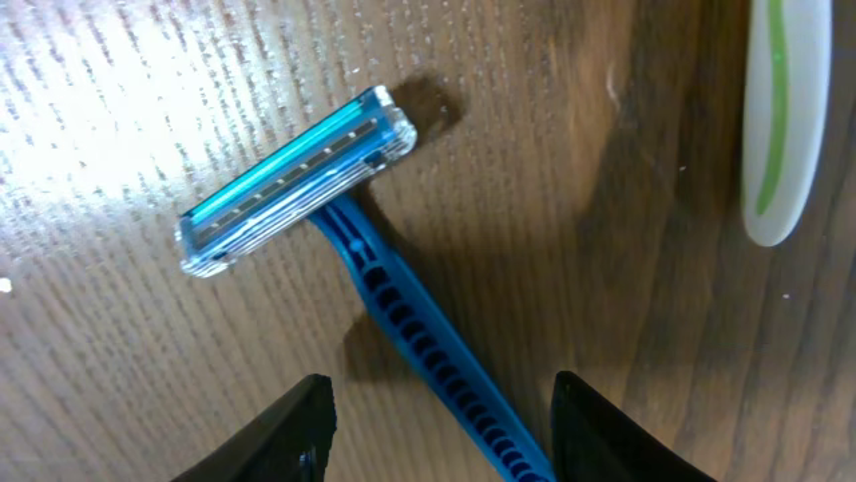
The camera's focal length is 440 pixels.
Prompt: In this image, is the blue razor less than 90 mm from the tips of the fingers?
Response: Yes.

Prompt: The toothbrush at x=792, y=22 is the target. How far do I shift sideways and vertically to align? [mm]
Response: 60 to the right, then 73 up

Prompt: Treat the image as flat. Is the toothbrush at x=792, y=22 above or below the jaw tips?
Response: Above.

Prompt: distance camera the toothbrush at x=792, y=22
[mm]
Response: 71

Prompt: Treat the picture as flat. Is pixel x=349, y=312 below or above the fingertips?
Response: Above.

